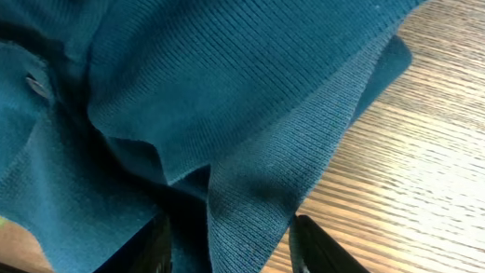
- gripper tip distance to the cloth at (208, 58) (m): 0.05
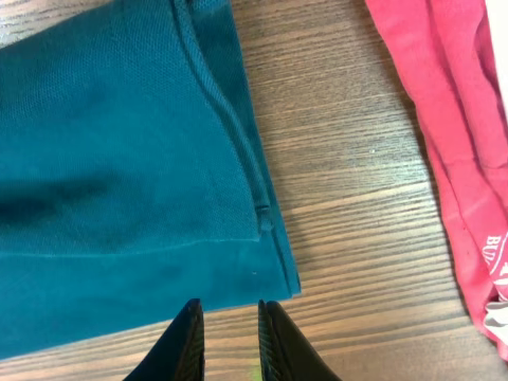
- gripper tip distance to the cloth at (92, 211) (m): 0.11
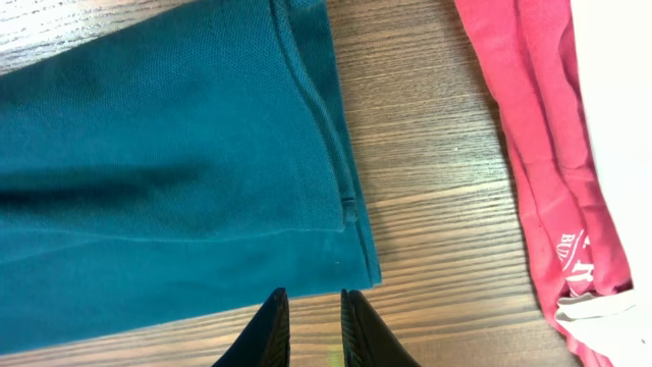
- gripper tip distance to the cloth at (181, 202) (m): 0.11
